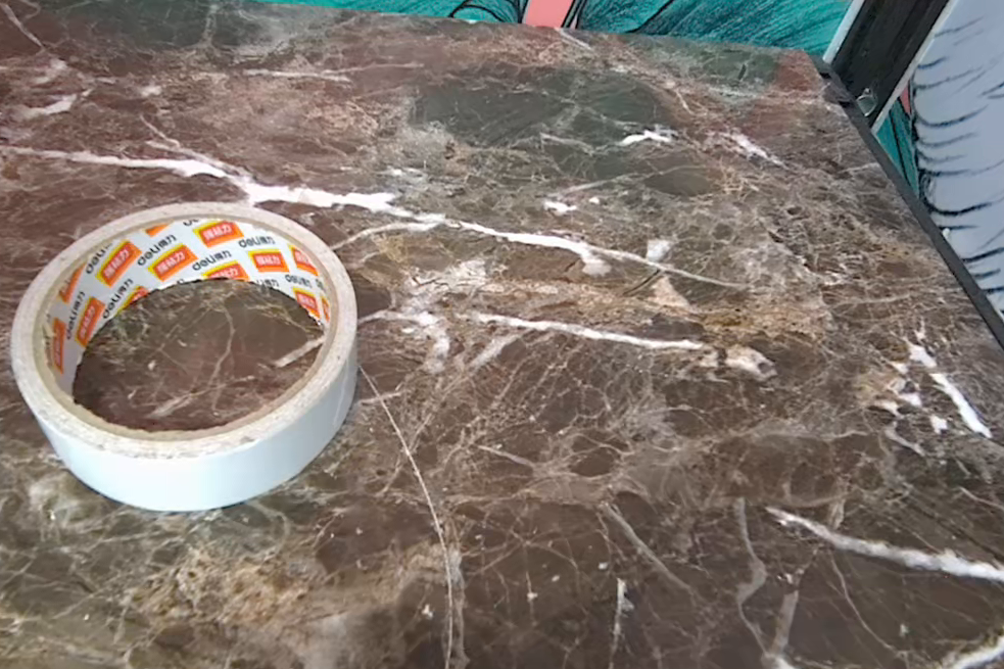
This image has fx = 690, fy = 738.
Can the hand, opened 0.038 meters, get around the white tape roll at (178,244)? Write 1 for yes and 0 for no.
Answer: 0
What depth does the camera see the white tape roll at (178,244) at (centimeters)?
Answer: 22.1 centimeters.
